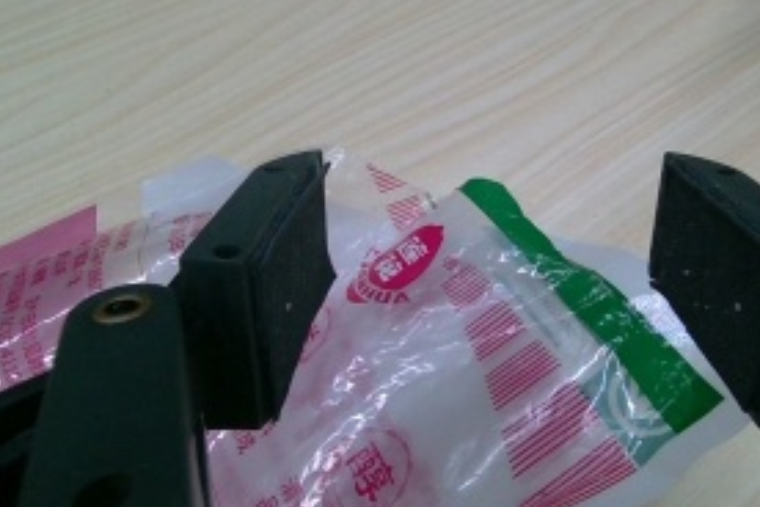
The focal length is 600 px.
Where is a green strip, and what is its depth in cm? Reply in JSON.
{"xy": [681, 395], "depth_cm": 12.1}
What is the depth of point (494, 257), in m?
0.148
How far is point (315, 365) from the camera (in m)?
0.135
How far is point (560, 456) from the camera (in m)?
0.117
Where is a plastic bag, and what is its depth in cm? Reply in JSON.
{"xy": [475, 414], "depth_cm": 12.3}
